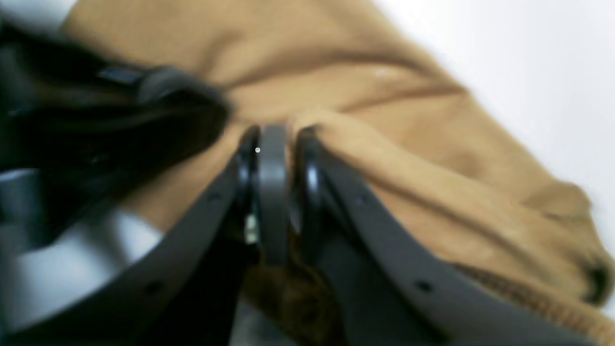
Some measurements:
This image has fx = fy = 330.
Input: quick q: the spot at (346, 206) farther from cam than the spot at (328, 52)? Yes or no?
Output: No
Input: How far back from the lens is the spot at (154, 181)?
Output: About 16.0 centimetres
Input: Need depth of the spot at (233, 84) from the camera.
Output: About 14.8 centimetres
